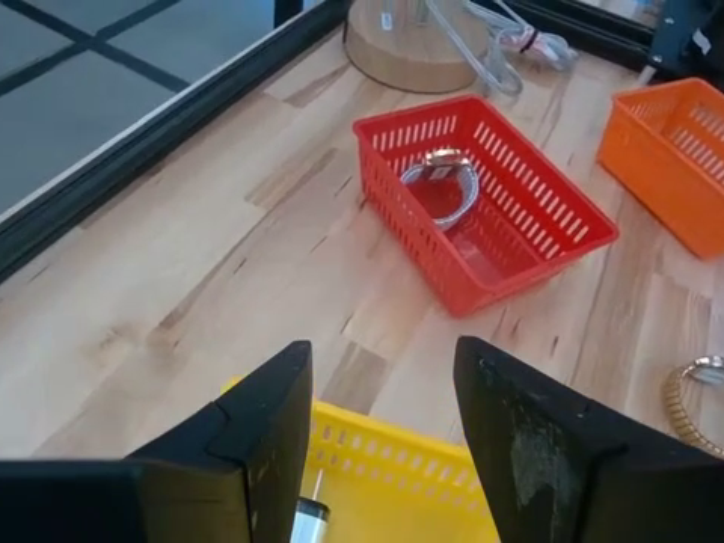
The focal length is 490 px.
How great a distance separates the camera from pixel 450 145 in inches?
15.37

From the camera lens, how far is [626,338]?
1.086 ft

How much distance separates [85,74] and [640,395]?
210.3 centimetres

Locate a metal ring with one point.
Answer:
(439,174)

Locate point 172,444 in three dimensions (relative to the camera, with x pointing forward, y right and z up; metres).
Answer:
(0.060, -0.024, -0.022)

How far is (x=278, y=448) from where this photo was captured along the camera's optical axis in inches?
2.78

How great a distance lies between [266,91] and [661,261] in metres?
0.35

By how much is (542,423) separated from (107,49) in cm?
233.0

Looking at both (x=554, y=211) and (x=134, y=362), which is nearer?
(x=134, y=362)

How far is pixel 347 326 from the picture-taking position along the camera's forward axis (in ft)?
1.00

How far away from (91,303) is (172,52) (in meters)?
2.03

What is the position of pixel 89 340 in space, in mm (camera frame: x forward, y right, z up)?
(273, -156, -39)

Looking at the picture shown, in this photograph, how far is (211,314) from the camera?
0.29m

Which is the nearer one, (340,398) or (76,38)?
(340,398)

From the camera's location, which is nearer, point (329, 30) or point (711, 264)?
point (711, 264)

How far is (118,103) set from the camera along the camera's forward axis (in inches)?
68.17

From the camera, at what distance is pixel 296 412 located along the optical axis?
8.2cm

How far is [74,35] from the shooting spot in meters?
1.96
